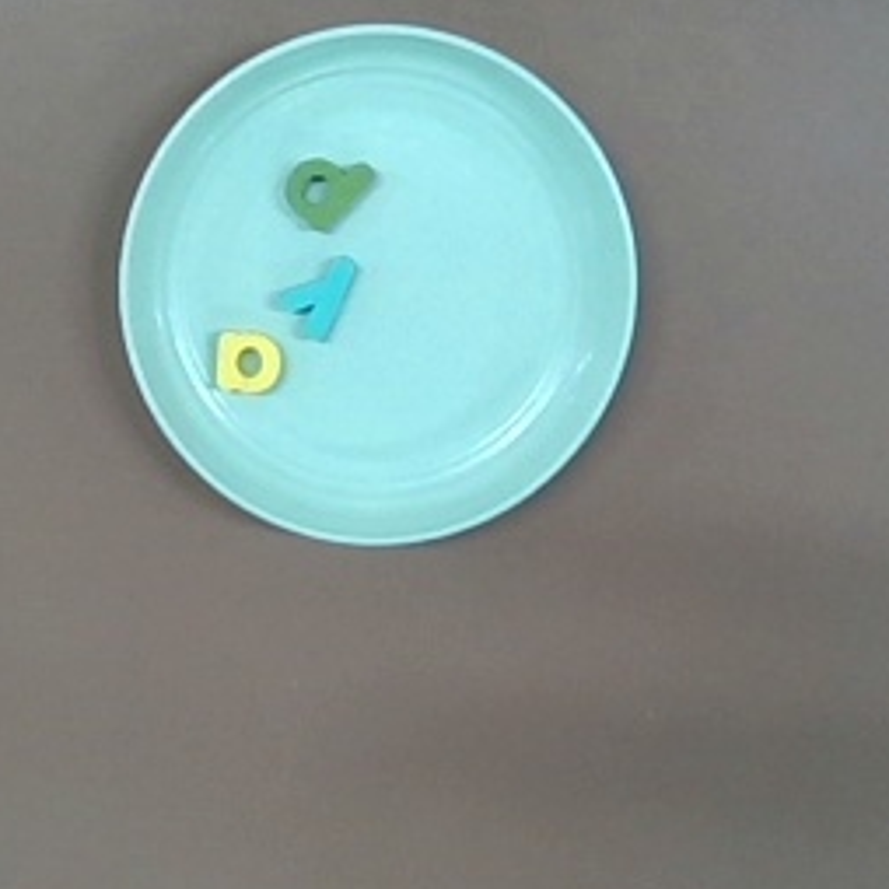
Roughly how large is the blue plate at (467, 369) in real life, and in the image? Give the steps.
True size ≈ 19.9 cm
Edges: (378, 26), (378, 544)
Size in pixels = 544 - 26 = 518 px
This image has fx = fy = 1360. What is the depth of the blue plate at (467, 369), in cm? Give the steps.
Distance from the camera = focal length * true size / size in pixels = 1360 * 19.9 / 518 = 52.2 cm
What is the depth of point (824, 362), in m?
0.559
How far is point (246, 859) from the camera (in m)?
0.604
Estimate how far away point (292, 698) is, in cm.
58.6
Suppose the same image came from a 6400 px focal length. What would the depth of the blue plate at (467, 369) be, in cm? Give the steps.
Distance from the camera = focal length * true size / size in pixels = 6400 * 19.9 / 518 = 245.9 cm
